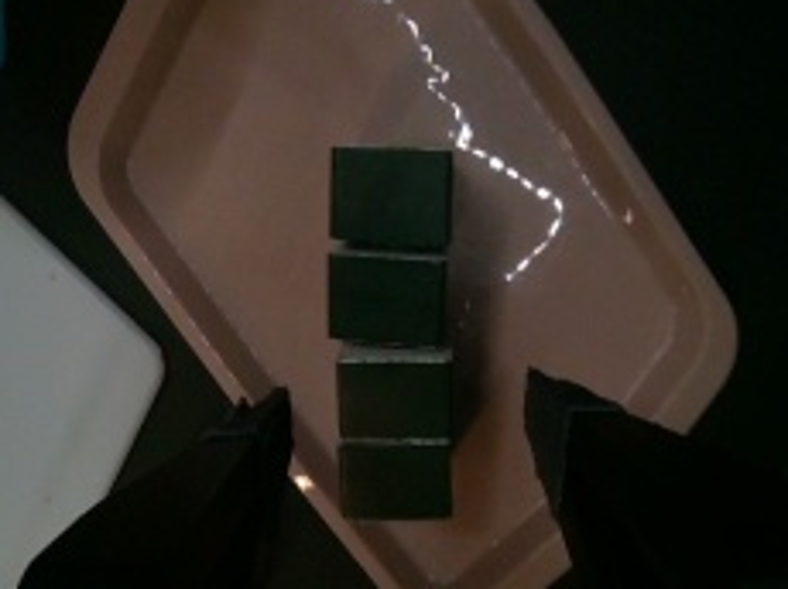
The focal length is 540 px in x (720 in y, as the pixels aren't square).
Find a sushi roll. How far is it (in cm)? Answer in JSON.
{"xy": [388, 333], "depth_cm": 16.3}
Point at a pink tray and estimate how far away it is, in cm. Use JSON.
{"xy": [251, 114], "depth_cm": 19.3}
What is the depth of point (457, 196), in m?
0.191
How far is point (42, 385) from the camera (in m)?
0.217
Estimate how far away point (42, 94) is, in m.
0.199
